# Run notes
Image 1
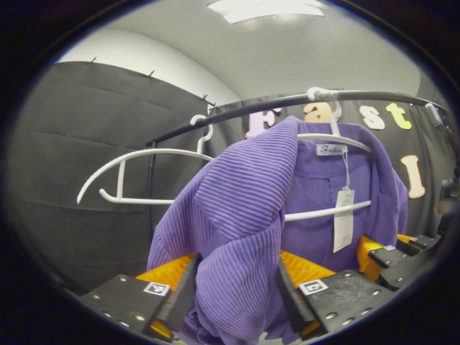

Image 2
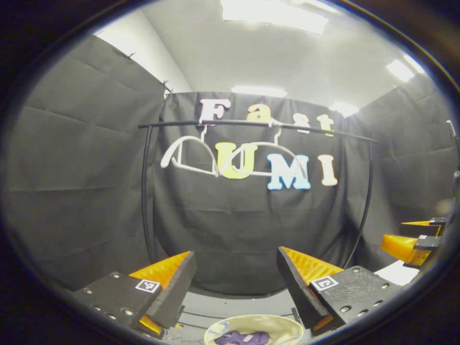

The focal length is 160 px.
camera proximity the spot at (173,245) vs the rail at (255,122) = the rail at (255,122)
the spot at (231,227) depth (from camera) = 1.020 m
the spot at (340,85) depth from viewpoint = 1.738 m
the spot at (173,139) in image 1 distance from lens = 1.040 m
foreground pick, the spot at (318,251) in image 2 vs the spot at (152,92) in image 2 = the spot at (318,251) in image 2
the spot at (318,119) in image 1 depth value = 0.856 m
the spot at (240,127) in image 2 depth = 1.217 m
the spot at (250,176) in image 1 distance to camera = 0.111 m
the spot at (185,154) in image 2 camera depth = 1.182 m
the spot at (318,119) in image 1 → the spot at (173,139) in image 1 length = 1.034 m
